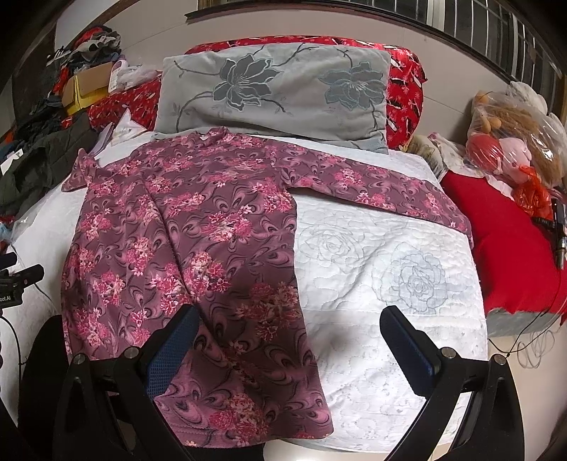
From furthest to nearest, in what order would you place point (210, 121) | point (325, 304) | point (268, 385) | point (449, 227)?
point (210, 121)
point (449, 227)
point (325, 304)
point (268, 385)

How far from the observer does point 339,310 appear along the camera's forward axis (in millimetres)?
214

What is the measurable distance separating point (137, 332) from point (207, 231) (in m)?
0.146

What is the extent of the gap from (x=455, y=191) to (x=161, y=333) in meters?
0.694

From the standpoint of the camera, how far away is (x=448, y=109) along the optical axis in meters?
0.602

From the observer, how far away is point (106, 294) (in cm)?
18.9

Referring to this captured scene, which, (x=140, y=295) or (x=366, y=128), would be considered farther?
(x=366, y=128)

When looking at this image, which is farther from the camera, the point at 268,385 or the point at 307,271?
the point at 307,271

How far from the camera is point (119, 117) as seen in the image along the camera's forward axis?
0.599 metres

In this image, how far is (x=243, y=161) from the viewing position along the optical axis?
351 mm

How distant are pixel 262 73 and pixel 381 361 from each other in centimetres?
61.2

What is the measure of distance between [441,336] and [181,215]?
14.12 inches

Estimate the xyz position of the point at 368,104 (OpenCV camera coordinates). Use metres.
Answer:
(0.201, -0.331, 0.430)

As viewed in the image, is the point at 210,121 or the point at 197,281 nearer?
the point at 197,281

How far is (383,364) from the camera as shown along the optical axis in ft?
0.591

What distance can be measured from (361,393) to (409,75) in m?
0.711

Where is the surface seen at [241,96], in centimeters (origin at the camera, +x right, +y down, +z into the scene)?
(-11.3, -36.6, 45.9)

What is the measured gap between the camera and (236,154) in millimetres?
367

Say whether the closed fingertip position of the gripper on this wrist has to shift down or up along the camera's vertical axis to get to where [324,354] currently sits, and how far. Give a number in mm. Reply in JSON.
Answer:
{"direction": "down", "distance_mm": 74}

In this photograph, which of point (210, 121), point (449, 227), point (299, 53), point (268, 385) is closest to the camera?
point (268, 385)

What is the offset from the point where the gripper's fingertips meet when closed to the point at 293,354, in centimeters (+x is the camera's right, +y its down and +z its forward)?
(0.6, 6.7, 5.4)

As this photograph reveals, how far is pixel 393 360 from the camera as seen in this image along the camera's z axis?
0.591 ft

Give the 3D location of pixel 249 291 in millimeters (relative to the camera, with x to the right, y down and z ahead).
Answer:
(-36, 50, 212)

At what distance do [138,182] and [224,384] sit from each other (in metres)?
0.314

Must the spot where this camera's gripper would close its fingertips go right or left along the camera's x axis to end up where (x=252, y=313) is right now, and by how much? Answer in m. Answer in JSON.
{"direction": "left", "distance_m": 0.033}

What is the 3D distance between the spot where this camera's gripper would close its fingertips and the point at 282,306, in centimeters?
7.4

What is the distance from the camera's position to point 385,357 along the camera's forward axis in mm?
183
